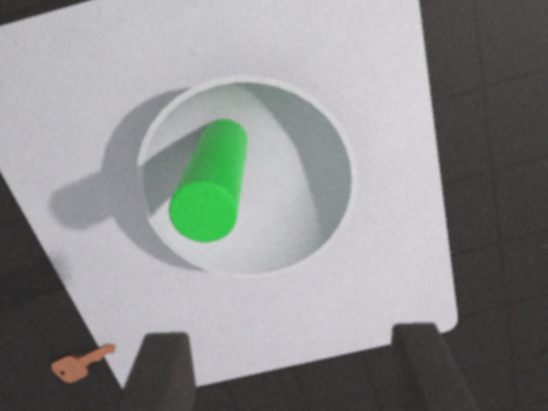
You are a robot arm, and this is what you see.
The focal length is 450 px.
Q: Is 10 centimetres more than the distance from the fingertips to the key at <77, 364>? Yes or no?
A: No
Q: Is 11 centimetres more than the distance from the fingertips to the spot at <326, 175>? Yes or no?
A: No
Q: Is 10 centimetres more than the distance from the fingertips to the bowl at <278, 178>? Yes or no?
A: No
